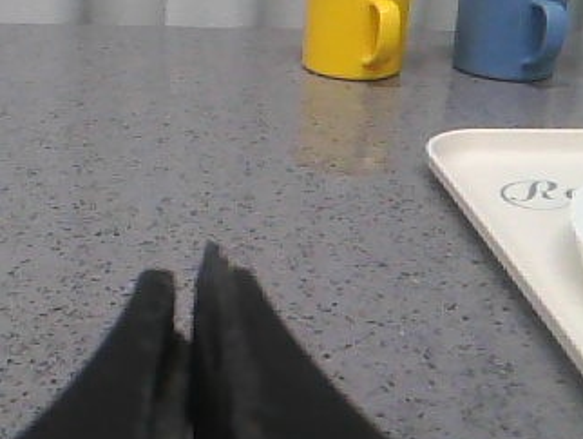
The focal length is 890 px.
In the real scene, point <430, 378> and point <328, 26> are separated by 33.7 cm, point to point.
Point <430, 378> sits 28.6 cm from the camera.
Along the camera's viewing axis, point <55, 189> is 39.7 cm out.
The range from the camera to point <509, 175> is 44.0 cm.
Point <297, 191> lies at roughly 41.1 cm from the camera.
